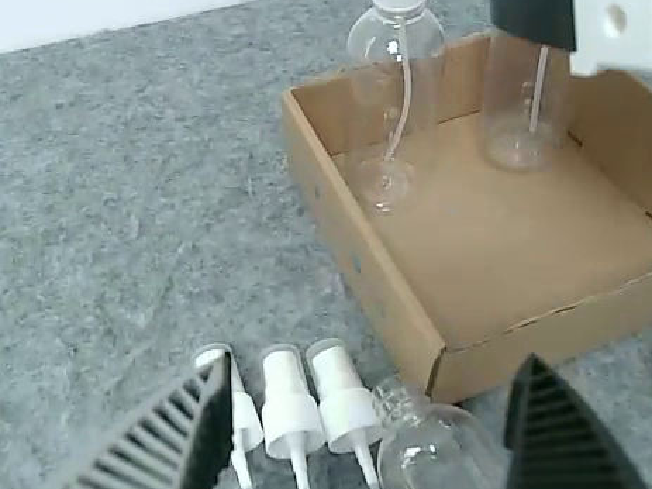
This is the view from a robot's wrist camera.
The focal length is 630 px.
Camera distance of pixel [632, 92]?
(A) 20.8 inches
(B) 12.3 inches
(B) 12.3 inches
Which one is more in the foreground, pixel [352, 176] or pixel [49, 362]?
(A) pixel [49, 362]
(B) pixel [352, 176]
(A) pixel [49, 362]
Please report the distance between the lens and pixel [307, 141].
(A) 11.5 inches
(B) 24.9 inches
(A) 11.5 inches
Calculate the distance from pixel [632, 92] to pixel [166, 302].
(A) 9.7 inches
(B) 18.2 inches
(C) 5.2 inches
(A) 9.7 inches
